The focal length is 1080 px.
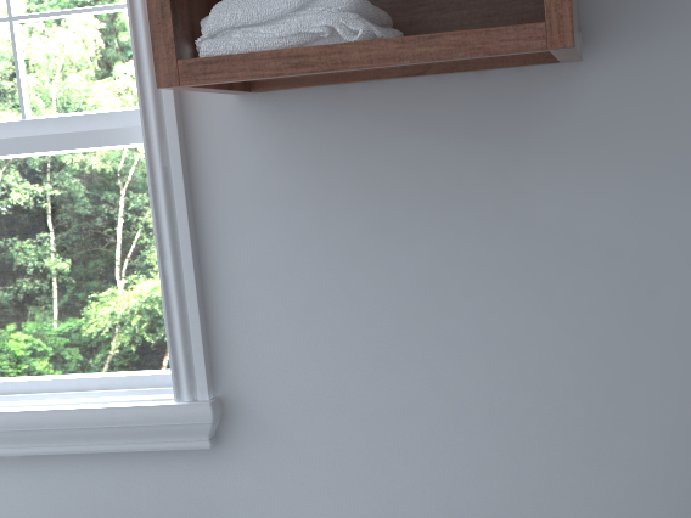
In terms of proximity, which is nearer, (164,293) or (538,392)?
(538,392)

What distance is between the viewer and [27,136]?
2213 mm

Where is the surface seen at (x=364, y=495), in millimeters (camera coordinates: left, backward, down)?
(-37, -2093, 461)

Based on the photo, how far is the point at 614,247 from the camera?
1.92m

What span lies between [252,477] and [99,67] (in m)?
13.0

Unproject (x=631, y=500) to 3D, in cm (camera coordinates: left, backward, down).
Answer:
(-53, -196, 45)

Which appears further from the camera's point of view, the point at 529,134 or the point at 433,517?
the point at 433,517

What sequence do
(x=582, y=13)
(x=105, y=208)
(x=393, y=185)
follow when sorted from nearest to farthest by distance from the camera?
(x=582, y=13) < (x=393, y=185) < (x=105, y=208)

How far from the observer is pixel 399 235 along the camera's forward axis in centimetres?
201

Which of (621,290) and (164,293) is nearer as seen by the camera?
(621,290)

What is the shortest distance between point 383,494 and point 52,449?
675 millimetres

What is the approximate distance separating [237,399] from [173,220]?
1.21 ft

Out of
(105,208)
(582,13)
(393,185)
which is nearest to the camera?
(582,13)

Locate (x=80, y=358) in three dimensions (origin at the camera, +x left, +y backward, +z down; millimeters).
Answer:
(3335, -13958, 1260)

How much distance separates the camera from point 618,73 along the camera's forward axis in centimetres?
188

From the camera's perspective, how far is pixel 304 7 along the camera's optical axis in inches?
66.3

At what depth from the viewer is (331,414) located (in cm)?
209

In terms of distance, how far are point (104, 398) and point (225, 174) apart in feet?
1.73

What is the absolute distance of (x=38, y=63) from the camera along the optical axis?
1434 cm

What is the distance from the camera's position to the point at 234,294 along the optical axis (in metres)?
2.11

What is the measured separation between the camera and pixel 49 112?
46.8ft

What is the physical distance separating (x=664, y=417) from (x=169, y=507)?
3.27 feet

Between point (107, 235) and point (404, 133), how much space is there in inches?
494
